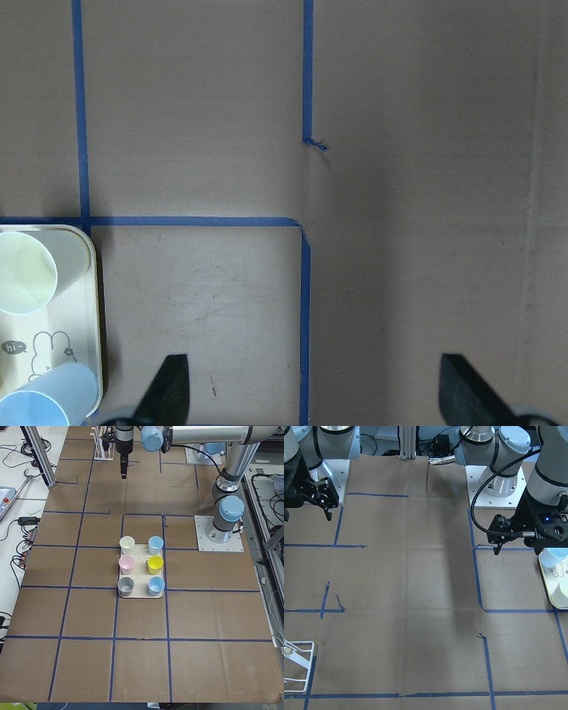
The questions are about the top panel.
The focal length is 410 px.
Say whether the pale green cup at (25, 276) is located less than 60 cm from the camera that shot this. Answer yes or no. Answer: Yes.
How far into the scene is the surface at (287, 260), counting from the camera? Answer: 45 cm.
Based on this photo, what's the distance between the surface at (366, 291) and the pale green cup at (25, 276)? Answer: 36 cm.
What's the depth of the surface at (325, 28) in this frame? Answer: 42 cm.
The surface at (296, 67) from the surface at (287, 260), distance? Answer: 20 cm.
